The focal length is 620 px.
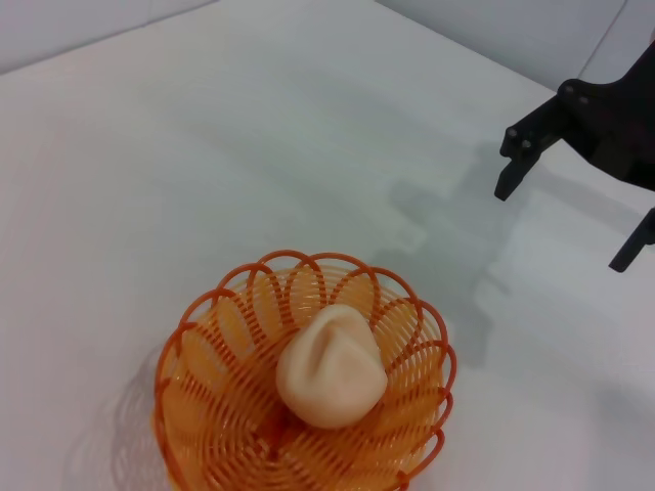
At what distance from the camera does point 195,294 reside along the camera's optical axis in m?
0.374

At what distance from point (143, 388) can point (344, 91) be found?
0.407 m

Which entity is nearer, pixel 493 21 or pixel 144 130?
pixel 144 130

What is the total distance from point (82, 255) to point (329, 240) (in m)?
0.168

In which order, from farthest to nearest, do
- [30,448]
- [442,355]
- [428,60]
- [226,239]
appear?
[428,60]
[226,239]
[442,355]
[30,448]

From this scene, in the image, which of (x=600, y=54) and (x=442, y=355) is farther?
(x=600, y=54)

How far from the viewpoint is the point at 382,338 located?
358 millimetres

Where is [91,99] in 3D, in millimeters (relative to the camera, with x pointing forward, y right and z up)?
(483, -176, 114)

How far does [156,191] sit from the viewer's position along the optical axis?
1.407 ft

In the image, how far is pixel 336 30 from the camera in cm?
74.4

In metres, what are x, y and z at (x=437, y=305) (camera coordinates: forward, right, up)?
(0.437, 0.082, -0.040)

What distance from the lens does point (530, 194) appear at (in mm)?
599

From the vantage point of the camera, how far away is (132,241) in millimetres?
388

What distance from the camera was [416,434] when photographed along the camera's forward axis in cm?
29.9

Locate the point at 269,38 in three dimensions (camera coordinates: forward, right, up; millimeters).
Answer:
(666, -54, 224)

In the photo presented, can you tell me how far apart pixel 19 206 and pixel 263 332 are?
174 millimetres

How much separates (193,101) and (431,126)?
246mm

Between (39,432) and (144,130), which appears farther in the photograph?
(144,130)

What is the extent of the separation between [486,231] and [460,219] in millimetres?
25

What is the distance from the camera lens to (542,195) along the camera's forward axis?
1.989 ft

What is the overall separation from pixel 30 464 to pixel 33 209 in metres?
0.168

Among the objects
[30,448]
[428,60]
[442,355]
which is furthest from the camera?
[428,60]

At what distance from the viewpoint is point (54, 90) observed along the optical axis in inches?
18.73
